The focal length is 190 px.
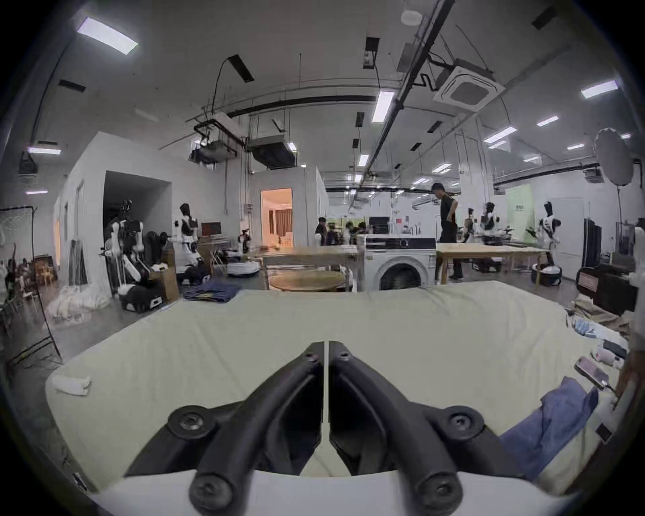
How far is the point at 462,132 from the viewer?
4615 mm

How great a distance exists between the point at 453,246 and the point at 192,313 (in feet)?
6.686

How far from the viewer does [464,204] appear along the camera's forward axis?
5.347 m

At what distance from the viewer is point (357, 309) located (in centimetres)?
77.3

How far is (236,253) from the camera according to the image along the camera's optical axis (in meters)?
3.606

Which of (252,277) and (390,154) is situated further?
(390,154)

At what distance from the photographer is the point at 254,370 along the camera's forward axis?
15.64 inches

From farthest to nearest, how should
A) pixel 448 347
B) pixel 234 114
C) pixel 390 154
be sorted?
pixel 390 154
pixel 234 114
pixel 448 347

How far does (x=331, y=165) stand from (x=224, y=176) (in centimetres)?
488.9

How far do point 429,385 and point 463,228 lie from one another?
6181mm

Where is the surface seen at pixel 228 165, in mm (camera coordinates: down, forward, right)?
(-3114, 5410, -3150)

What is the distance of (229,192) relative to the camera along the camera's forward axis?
554.7cm

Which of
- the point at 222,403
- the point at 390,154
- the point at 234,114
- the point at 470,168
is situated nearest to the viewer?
the point at 222,403

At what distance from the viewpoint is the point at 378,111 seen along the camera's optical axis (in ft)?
10.396

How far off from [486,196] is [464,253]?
5978mm

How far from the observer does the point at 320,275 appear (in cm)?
198.9

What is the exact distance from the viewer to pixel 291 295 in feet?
3.237

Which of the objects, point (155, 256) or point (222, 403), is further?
point (155, 256)

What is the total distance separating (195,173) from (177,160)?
0.772m

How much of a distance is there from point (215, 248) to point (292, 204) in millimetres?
3041

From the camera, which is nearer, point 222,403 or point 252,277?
point 222,403

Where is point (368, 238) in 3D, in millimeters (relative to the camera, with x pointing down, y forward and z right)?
(-147, 1373, 337)

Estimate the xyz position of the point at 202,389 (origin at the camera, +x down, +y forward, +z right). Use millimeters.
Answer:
(289, 301, -265)
